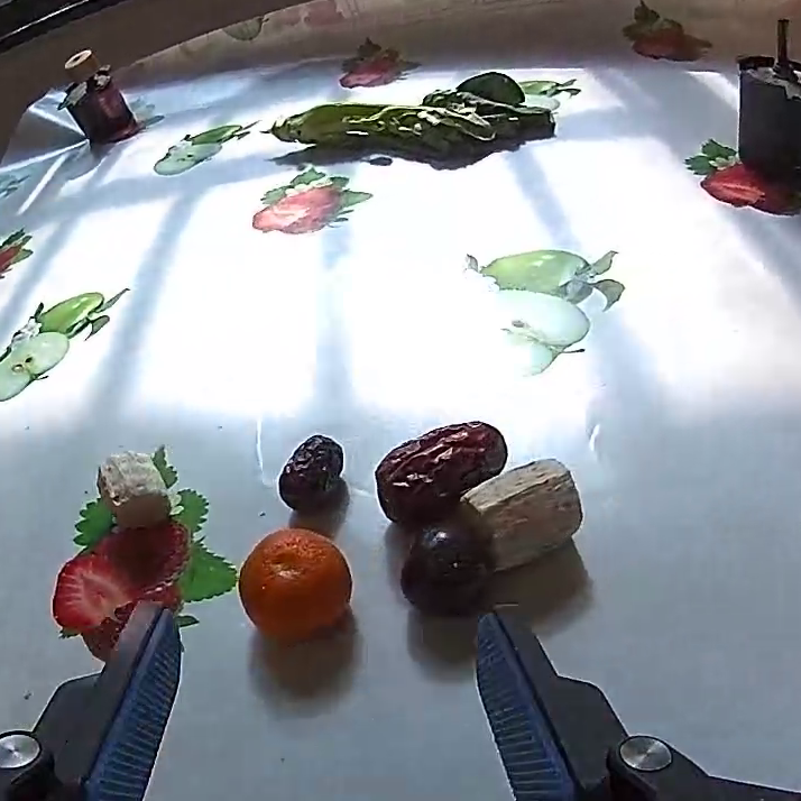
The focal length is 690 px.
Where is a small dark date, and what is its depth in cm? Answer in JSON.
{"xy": [424, 476], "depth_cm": 20.4}
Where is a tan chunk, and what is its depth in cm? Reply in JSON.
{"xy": [524, 512], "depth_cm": 18.7}
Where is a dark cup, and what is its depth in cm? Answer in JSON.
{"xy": [780, 121], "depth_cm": 28.1}
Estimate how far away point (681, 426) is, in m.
0.217
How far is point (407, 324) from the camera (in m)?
0.293
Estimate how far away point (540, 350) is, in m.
0.261
